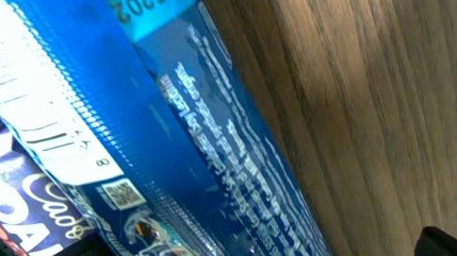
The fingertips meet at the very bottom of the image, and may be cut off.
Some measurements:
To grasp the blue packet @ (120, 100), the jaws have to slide left.
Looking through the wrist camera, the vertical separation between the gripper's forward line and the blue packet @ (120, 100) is 51 mm up.
